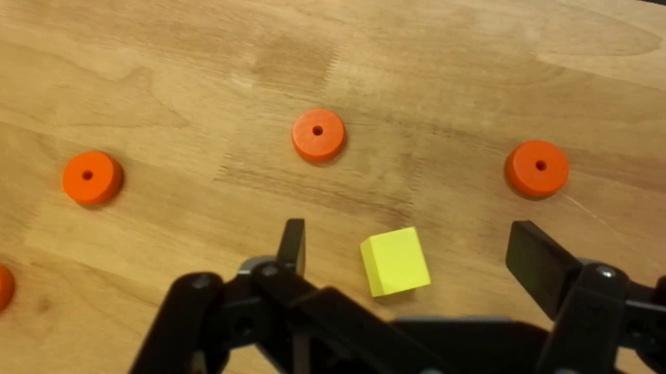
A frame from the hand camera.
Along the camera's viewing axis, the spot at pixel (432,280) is 24.2 cm out.
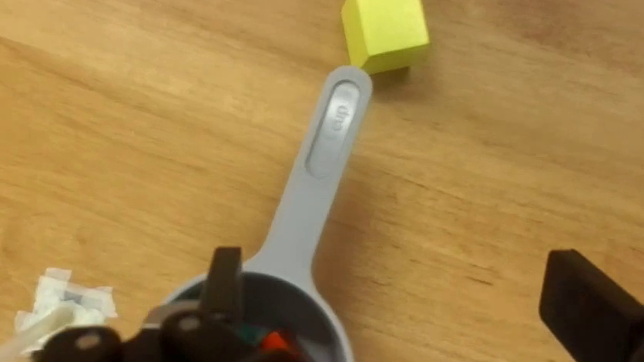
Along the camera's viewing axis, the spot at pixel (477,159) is 27.6 cm out.
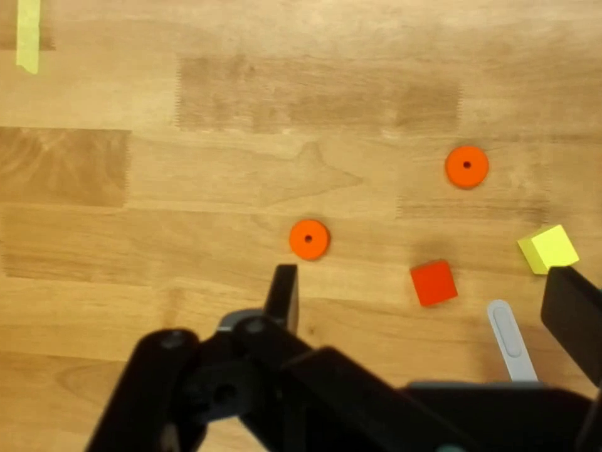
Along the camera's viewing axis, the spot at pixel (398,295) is 42.4 cm out.
